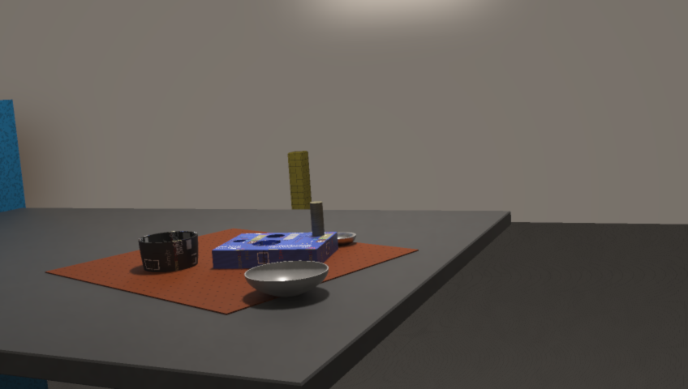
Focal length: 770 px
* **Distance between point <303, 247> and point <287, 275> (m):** 0.102
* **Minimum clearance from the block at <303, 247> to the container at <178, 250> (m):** 0.034
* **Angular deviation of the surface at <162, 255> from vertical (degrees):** 5
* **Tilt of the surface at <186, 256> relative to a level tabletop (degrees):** 84
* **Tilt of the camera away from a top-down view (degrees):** 82
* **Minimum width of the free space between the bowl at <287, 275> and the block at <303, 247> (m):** 0.078
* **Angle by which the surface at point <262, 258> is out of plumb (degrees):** 0
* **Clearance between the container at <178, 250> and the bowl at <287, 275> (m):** 0.182
